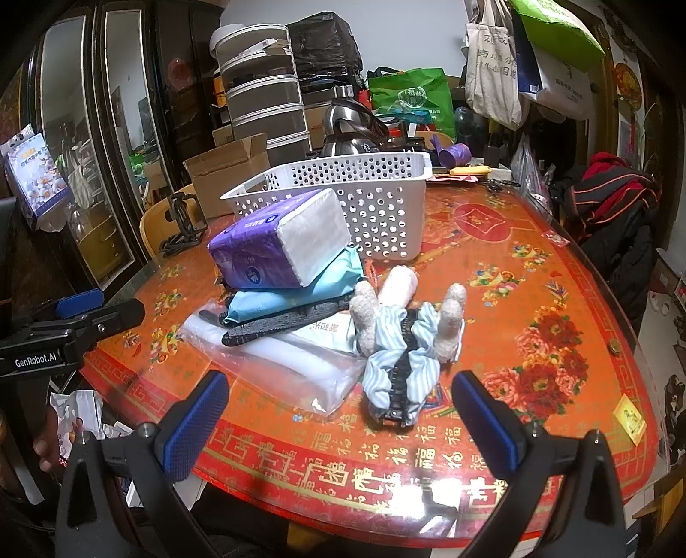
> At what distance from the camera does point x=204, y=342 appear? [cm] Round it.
It's roughly 28 cm from the lens.
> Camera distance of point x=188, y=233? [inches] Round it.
Around 21 in.
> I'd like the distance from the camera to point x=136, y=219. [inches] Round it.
I'd estimate 31 in.
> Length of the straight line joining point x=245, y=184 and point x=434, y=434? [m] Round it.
roughly 0.44 m
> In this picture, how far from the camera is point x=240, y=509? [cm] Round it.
14 cm from the camera.
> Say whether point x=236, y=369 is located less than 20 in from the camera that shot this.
Yep
